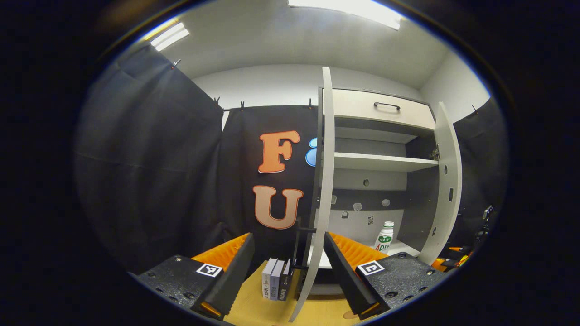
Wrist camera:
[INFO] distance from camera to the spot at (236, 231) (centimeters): 77.4
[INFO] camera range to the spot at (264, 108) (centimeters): 100.8
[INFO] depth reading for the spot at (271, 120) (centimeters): 94.7
